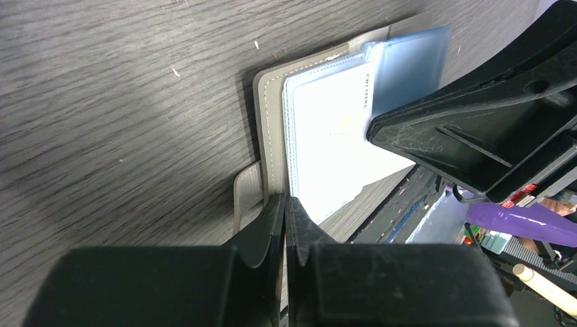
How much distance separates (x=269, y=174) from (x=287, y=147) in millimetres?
15

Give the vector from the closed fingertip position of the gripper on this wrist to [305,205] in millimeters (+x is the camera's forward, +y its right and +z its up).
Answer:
(10, 13, -4)

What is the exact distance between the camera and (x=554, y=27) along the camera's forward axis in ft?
0.491

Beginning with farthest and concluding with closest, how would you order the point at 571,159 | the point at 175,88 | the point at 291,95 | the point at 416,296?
1. the point at 571,159
2. the point at 291,95
3. the point at 175,88
4. the point at 416,296

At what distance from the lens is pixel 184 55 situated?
0.095 m

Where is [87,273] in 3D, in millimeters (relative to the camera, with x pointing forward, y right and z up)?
(32, -22, -12)

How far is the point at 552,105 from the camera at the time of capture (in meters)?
0.146

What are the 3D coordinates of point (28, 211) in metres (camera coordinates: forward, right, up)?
(0.079, -0.071, -0.013)

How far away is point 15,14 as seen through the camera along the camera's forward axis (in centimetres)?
6.5

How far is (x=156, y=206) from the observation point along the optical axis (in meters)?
0.106

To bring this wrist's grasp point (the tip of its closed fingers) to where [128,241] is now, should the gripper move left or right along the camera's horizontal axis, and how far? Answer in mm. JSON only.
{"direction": "left", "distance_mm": 53}

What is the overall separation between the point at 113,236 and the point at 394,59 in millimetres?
159

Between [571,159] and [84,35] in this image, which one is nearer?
[84,35]

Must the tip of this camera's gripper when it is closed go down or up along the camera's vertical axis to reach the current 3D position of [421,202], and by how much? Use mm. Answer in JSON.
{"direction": "down", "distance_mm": 28}

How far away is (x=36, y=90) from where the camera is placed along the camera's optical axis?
0.235 ft

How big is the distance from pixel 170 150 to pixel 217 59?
36 mm

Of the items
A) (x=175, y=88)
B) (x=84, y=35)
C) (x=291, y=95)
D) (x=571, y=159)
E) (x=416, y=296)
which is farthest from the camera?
(x=571, y=159)

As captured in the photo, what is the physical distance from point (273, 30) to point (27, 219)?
0.333 feet

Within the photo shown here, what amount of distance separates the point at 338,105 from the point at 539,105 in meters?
0.106

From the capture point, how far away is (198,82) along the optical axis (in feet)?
0.333

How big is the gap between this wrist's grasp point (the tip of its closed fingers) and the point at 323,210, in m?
0.037

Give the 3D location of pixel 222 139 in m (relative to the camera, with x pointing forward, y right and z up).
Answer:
(0.117, -0.026, 0.010)

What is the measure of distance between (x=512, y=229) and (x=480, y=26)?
1.830ft

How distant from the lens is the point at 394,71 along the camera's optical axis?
0.169 meters

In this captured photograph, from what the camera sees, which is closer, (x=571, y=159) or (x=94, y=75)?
(x=94, y=75)

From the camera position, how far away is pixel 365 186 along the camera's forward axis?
0.233m

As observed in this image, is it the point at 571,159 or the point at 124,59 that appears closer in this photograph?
the point at 124,59
